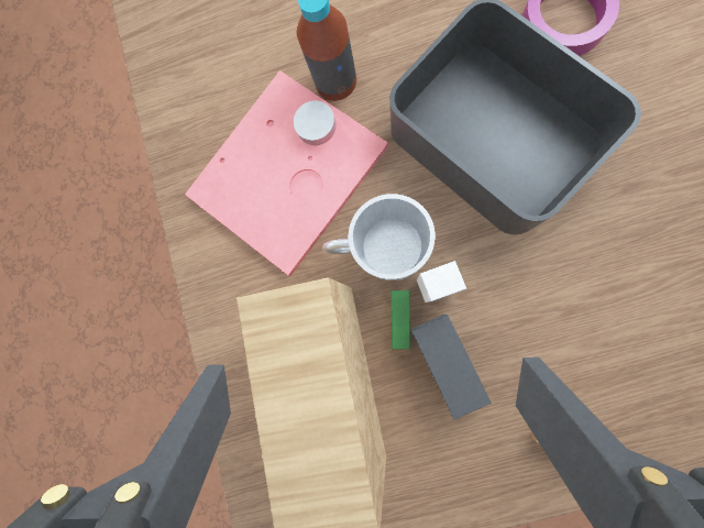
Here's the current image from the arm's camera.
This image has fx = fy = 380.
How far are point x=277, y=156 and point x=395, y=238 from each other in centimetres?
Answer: 18.8 centimeters
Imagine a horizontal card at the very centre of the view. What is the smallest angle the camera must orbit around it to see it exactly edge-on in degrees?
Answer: 80°
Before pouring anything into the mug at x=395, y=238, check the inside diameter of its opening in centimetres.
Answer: 8.2 centimeters
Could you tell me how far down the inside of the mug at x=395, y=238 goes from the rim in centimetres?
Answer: 7.2 centimeters
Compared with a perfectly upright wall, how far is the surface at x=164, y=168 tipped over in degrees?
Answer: 90°
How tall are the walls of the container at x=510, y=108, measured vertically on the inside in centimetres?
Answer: 6.9 centimeters
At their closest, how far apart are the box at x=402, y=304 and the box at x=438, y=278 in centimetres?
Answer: 1.3 centimeters
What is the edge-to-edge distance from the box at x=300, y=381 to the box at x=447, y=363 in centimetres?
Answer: 6.1 centimeters
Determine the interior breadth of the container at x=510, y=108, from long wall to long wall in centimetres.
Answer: 16.1 centimeters
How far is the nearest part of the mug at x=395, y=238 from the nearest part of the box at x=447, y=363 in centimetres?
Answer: 5.6 centimeters
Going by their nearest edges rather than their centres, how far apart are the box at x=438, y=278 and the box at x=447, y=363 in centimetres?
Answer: 2.0 centimeters
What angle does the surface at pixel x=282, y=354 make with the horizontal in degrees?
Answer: 0°
